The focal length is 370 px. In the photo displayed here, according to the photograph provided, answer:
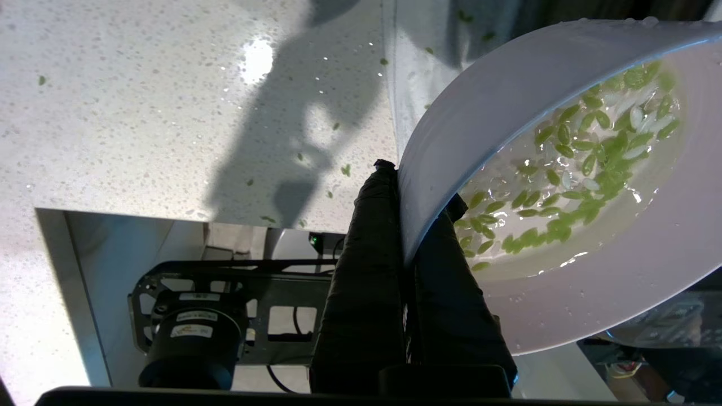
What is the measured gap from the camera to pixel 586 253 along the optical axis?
0.554ft

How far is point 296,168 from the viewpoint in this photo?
1.244 feet

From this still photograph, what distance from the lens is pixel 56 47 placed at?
0.28 metres

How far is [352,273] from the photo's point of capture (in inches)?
3.48

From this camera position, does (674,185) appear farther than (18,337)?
No

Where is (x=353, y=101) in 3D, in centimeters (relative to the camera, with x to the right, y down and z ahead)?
(-0.8, -10.1, 35.3)

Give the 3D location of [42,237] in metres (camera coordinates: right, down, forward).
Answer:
(-0.327, 0.032, 0.371)

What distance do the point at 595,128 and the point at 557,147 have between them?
15 millimetres

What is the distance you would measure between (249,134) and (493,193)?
0.26 m

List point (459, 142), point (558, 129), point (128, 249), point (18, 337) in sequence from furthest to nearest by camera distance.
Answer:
point (128, 249) → point (18, 337) → point (558, 129) → point (459, 142)

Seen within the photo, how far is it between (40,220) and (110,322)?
0.26 meters

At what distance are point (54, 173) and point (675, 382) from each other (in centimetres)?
78.2

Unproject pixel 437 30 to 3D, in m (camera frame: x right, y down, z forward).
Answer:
(0.067, -0.157, 0.328)

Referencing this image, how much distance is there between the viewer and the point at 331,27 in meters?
0.31

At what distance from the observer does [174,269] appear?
0.39m

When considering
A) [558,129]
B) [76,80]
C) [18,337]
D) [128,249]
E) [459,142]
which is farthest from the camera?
[128,249]

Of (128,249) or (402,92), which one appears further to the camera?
(128,249)

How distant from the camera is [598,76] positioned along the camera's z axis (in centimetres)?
7.6

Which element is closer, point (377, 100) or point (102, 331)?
point (377, 100)

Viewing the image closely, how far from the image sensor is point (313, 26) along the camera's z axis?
12.24 inches

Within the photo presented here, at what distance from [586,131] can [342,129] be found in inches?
10.01

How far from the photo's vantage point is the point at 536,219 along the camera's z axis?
16.4cm

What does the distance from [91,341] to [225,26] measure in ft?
1.51
